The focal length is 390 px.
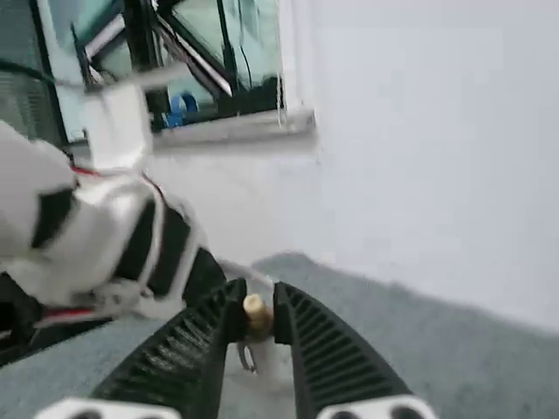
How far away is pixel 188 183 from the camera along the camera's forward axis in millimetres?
1059

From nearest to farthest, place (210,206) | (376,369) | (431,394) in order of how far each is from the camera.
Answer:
(376,369), (431,394), (210,206)

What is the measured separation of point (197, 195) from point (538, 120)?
80.7cm

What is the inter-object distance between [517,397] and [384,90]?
0.372m

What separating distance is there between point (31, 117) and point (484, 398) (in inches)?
108.94

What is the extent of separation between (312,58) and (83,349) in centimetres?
52.4

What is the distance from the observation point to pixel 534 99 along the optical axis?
1.284 ft

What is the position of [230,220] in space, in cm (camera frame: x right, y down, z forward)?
(-13.8, 2.5, 94.7)

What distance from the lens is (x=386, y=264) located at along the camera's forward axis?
23.44 inches

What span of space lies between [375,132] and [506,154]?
174 mm

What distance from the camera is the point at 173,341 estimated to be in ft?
0.309

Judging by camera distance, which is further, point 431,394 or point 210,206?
point 210,206

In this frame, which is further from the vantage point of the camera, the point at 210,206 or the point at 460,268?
the point at 210,206

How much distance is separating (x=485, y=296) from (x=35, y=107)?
2684 millimetres

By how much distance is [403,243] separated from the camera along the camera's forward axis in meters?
0.567

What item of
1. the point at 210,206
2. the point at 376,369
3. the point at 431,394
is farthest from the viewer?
the point at 210,206

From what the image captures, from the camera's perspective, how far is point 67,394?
0.449m

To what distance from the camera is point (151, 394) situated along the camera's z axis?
0.258 ft

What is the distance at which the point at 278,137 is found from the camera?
0.718 m

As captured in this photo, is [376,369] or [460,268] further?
[460,268]

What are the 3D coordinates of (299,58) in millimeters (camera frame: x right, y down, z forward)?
(18, -237, 614)

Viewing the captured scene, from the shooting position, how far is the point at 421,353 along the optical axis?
42.5 centimetres

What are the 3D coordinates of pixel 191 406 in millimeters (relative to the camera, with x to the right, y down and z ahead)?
(-19, 38, 77)
